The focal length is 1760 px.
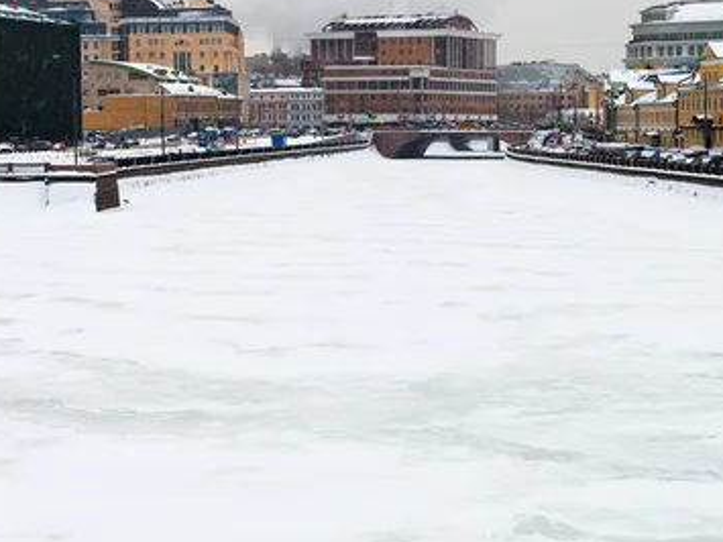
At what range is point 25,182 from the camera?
261 ft

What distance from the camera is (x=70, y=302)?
35.0 m

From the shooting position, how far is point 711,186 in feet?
252

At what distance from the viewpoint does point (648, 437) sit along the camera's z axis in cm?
1979

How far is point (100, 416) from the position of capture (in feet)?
70.4

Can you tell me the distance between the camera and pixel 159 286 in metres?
38.6

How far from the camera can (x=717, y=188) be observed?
75.6 meters

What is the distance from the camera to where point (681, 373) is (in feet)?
80.5
